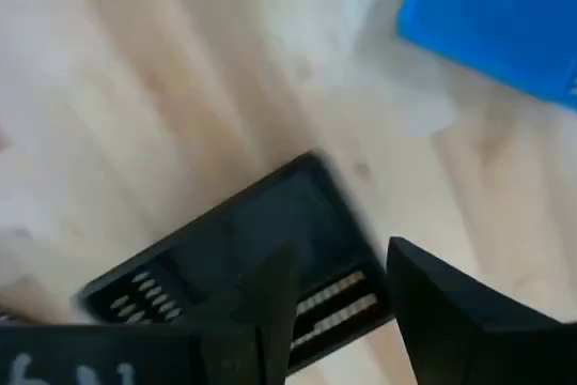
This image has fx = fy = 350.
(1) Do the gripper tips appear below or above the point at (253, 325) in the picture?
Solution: In the picture, the gripper tips are above the point at (253, 325).
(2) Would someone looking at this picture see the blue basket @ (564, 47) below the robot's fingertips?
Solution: No.
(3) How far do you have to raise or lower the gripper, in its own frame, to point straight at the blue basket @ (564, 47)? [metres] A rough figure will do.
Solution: It's 0.07 m up in the gripper's frame.
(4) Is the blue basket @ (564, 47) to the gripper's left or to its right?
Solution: Right, judging by the image.
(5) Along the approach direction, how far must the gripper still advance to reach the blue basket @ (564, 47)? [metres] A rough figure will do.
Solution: 0.15 m or so.
